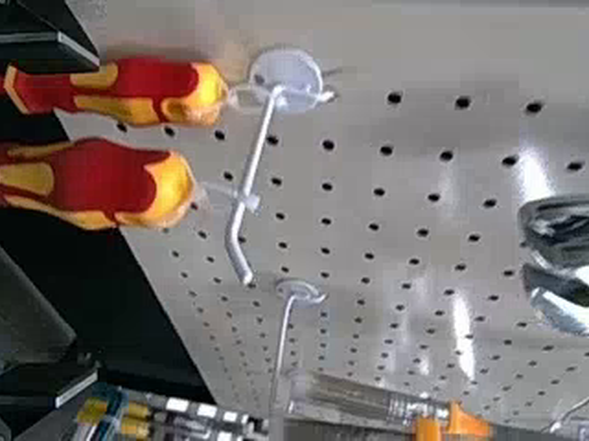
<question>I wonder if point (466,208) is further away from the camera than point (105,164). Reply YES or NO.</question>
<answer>YES.</answer>
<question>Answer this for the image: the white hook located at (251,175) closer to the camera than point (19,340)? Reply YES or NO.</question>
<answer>YES.</answer>
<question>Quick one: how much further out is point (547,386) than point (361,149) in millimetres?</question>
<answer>Roughly 162 mm.</answer>
